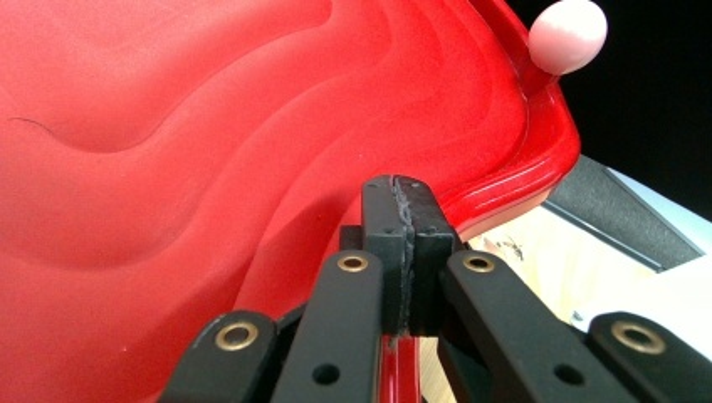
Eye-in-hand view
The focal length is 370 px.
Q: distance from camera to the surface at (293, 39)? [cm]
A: about 12.5 cm
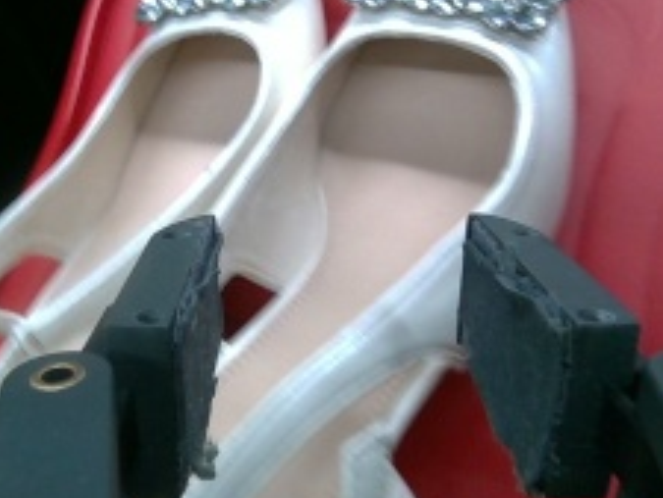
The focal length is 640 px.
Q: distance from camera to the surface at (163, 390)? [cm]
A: about 7.4 cm
